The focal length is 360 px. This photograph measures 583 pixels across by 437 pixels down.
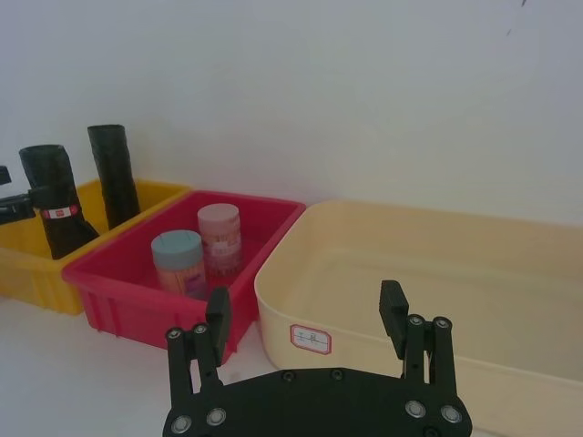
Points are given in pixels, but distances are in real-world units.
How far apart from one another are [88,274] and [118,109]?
31.2cm

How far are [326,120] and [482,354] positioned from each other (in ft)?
1.018

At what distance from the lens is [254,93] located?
467mm

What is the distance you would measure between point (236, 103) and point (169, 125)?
0.115 m

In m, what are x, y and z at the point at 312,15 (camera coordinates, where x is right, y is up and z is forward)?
(0.023, 0.232, 0.407)

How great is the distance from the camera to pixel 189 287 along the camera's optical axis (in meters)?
0.364

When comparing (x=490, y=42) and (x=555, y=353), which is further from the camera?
(x=490, y=42)

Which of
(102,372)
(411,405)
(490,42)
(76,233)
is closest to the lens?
(411,405)

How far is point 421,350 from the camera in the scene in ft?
0.447

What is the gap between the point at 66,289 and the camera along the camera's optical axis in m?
0.365

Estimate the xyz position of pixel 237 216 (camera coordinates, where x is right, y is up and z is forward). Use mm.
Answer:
(-66, 3, 425)

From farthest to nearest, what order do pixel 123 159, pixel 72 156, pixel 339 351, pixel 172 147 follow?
pixel 72 156 > pixel 172 147 > pixel 123 159 > pixel 339 351

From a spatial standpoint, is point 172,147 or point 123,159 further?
point 172,147

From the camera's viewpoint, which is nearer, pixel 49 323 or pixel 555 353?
pixel 555 353

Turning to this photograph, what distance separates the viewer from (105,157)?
0.466 metres

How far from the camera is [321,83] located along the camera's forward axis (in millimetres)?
435

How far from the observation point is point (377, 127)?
0.437m

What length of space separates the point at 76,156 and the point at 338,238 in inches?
18.34

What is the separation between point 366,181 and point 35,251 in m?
0.457

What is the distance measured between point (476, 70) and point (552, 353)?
295mm

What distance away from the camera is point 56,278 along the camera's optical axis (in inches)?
14.09

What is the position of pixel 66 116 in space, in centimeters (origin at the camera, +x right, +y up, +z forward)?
(-36.9, 16.7, 57.7)

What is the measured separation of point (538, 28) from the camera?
35.2 centimetres
